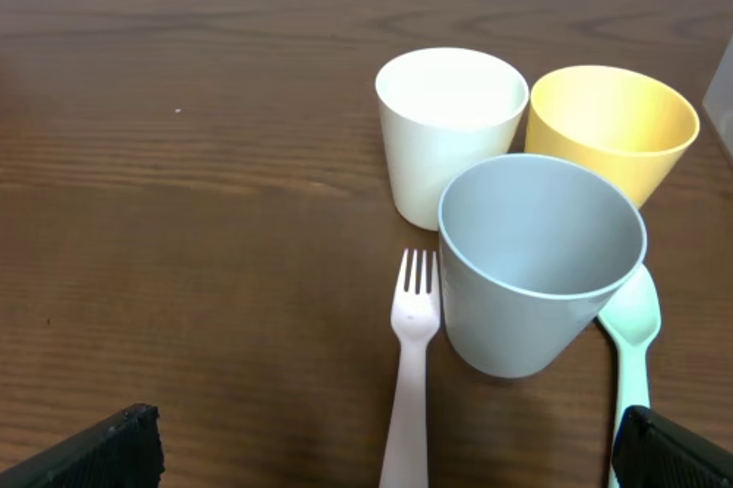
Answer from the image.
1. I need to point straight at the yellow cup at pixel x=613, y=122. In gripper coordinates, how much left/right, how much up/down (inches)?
right 5.0 in / up 1.1 in
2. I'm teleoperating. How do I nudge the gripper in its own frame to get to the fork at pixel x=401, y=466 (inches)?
right 0.4 in / down 3.7 in / forward 2.8 in
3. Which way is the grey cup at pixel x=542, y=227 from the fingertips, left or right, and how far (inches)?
right 2.9 in
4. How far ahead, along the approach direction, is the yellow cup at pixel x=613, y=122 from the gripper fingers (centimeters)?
19.5 cm
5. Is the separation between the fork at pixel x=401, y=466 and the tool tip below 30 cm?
yes
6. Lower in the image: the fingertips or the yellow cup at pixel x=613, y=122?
the fingertips
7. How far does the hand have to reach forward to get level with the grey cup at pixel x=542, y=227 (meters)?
0.133 m
